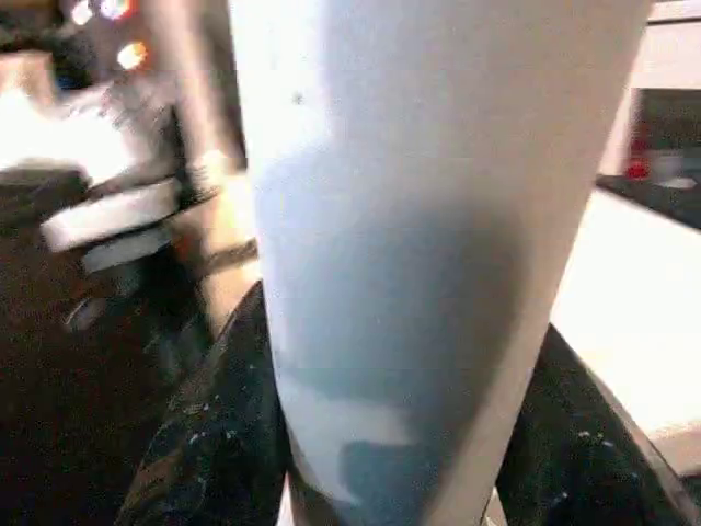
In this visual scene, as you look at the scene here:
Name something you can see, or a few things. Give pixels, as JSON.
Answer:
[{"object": "leg", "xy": [416, 218]}]

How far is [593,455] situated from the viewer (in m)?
0.061
